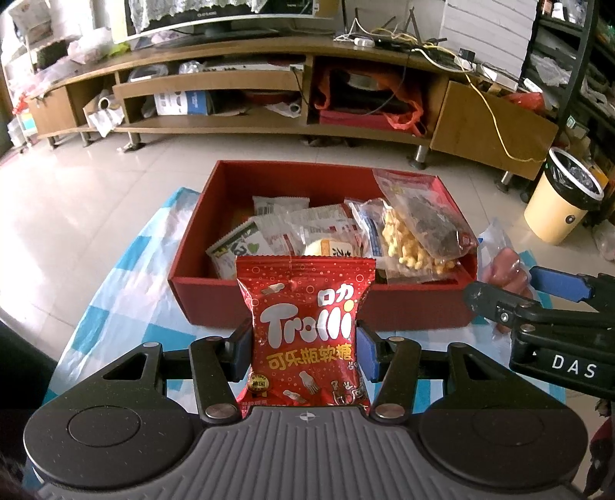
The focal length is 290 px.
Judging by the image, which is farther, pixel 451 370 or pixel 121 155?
pixel 121 155

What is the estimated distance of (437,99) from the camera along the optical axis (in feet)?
2.329

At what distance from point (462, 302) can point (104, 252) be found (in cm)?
81.1

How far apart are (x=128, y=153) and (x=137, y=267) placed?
96.2cm

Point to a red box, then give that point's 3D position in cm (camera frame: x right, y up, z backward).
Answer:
[211, 302], at (-7.6, -3.4, -21.8)

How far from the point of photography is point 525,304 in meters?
0.106

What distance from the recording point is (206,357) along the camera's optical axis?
0.285ft

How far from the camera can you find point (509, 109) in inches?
23.41

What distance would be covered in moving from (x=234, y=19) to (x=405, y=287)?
103.3 centimetres

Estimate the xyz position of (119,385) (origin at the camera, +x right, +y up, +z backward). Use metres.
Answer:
(-0.051, -0.034, -0.061)

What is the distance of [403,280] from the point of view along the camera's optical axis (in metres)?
0.246

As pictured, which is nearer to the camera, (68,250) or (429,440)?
(429,440)

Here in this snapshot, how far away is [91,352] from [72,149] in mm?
1444

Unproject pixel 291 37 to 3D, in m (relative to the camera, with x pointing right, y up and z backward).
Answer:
(-0.049, 0.706, -0.712)

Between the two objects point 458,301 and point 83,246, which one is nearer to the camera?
point 458,301

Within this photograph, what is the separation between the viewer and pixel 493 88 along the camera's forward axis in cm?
58.2

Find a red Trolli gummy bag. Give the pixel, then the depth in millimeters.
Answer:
(307, 330), 142 millimeters

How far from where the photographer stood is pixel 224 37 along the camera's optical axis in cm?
71.6

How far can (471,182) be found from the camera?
905mm

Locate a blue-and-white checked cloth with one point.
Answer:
(115,300)
